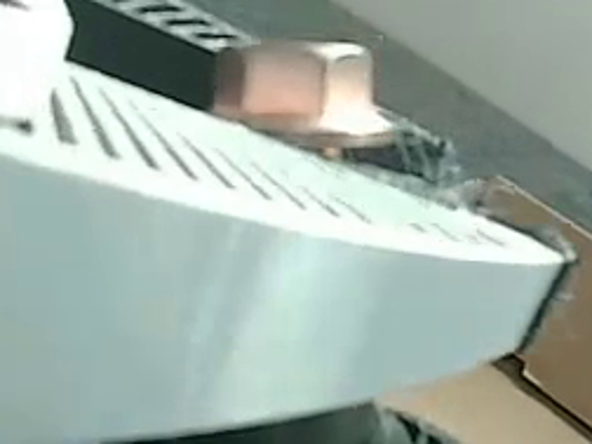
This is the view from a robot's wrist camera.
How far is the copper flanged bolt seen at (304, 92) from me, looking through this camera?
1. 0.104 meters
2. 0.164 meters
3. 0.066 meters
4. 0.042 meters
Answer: 1
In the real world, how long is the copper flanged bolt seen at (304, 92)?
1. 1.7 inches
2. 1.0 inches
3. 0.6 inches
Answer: 3
